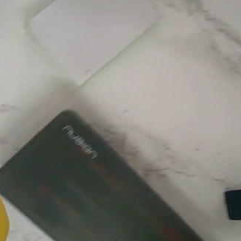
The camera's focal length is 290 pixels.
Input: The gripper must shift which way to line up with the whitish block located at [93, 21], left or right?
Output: left
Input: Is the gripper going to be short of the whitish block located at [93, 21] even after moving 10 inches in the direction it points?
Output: no
